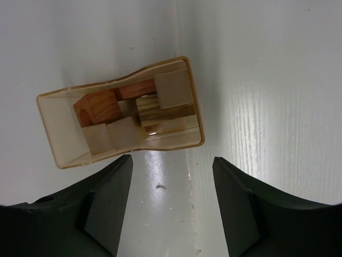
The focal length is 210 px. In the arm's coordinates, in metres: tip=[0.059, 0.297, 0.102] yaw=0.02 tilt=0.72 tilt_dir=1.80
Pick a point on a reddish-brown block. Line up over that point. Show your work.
Reddish-brown block: pixel (97, 107)
Going straight down, the gripper lands at: (180, 147)
Gap right in the image ≈ -0.083 m
Gap up in the image ≈ 0.036 m
Image right, in the arm's axes = (cos(yaw), sin(yaw)) = (cos(0.02), sin(0.02)) = (1.000, 0.020)
Image up, in the arm's axes = (-sin(yaw), cos(yaw)) = (-0.020, 1.000)
Move = gap right · image right + gap up · image up = -0.083 · (1.000, 0.020) + 0.036 · (-0.020, 1.000) = (-0.084, 0.034) m
New position = tip + move = (0.059, 0.297) + (-0.084, 0.034) = (-0.025, 0.331) m
Length of the move = √((-0.084)² + 0.034²) = 0.091 m
Lined up before the move (within 0.02 m)? 0.091 ≥ 0.02, so no
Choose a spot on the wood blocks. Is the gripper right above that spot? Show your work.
Wood blocks: pixel (124, 133)
Going straight down, the gripper lands at: (180, 147)
Gap right in the image ≈ -0.061 m
Gap up in the image ≈ 0.009 m
Image right, in the arm's axes = (cos(yaw), sin(yaw)) = (cos(0.02), sin(0.02)) = (1.000, 0.020)
Image up, in the arm's axes = (-sin(yaw), cos(yaw)) = (-0.020, 1.000)
Move = gap right · image right + gap up · image up = -0.061 · (1.000, 0.020) + 0.009 · (-0.020, 1.000) = (-0.061, 0.008) m
New position = tip + move = (0.059, 0.297) + (-0.061, 0.008) = (-0.002, 0.305) m
Length of the move = √((-0.061)² + 0.008²) = 0.062 m
Lined up (within 0.02 m)? 0.062 ≥ 0.02, so no
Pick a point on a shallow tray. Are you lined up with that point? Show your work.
Shallow tray: pixel (49, 125)
Going straight down, the gripper lands at: (180, 147)
Gap right in the image ≈ -0.137 m
Gap up in the image ≈ 0.017 m
Image right, in the arm's axes = (cos(yaw), sin(yaw)) = (cos(0.02), sin(0.02)) = (1.000, 0.020)
Image up, in the arm's axes = (-sin(yaw), cos(yaw)) = (-0.020, 1.000)
Move = gap right · image right + gap up · image up = -0.137 · (1.000, 0.020) + 0.017 · (-0.020, 1.000) = (-0.137, 0.014) m
New position = tip + move = (0.059, 0.297) + (-0.137, 0.014) = (-0.078, 0.311) m
Length of the move = √((-0.137)² + 0.014²) = 0.138 m
Lined up (within 0.02 m)? 0.138 ≥ 0.02, so no
